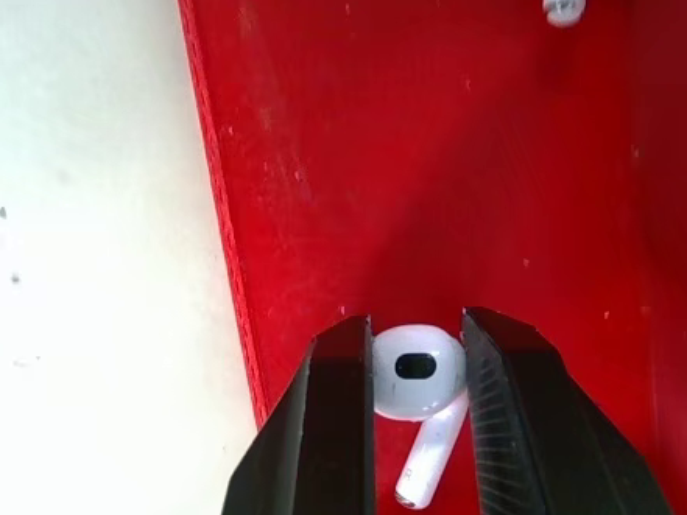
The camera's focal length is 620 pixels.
Operator: i need the depth for the earbuds located at <418, 371>
Measure in mm.
Robot: 96 mm
Operator: Check whether the spot at <92, 434> lies at a greater depth than the spot at <360, 350>. (yes/no)
Robot: yes
Operator: The spot at <122, 363> nearer to the lens than the spot at <527, 411>? (yes/no)
Robot: no
Operator: Tell me the distance between the earbuds located at <418, 371> and the spot at <69, 444>. Measure in mm.
Robot: 81 mm
Operator: I'd like the distance from the camera to the spot at <69, 444>. Measure in mm.
Robot: 132 mm
Operator: So is the spot at <133, 363> further from the camera than 190 mm, would you say? (yes/no)
Robot: no
